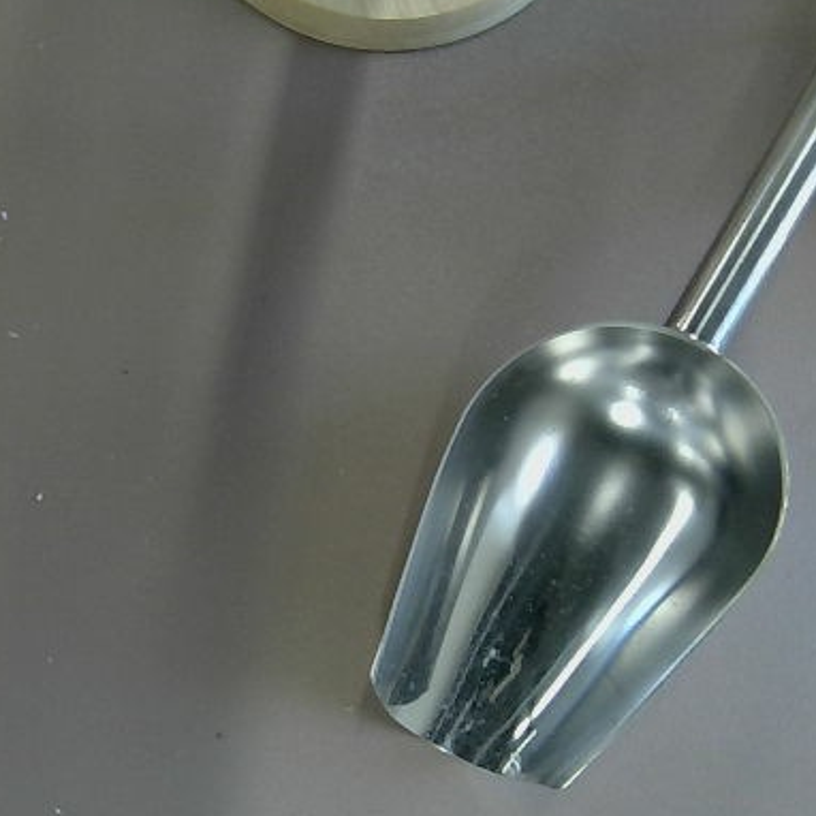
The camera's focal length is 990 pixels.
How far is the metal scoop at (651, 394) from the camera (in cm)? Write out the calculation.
True size ≈ 8.0 cm
Edges: (579, 331), (783, 510)
Size in the image = sqrt((783 - 579)^2 + (510 - 331)^2) = 271 px
Depth = focal length * true size / size in the image = 990 * 8.0 / 271 = 29.2 cm
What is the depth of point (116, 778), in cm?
32.4
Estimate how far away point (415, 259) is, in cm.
32.9
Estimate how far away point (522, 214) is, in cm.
33.0
